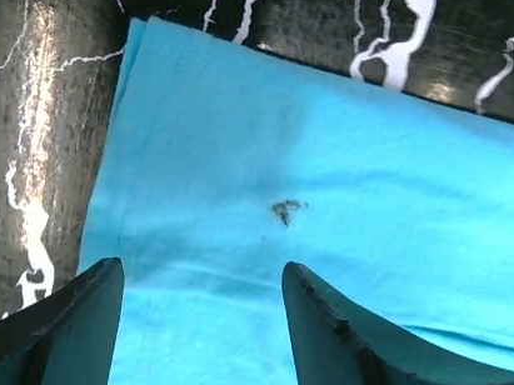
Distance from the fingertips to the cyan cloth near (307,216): 5 centimetres.
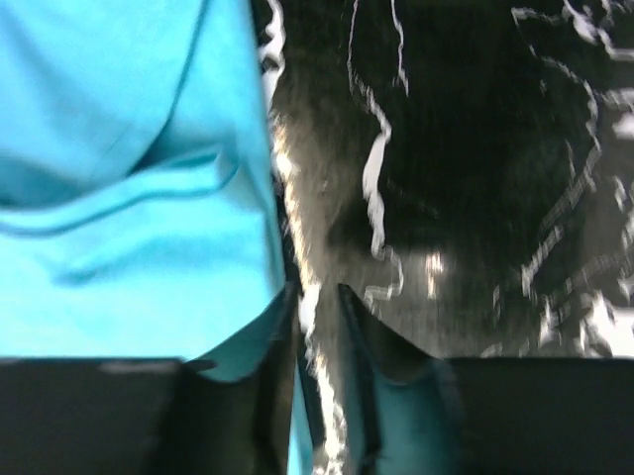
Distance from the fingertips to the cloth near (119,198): 8 centimetres.
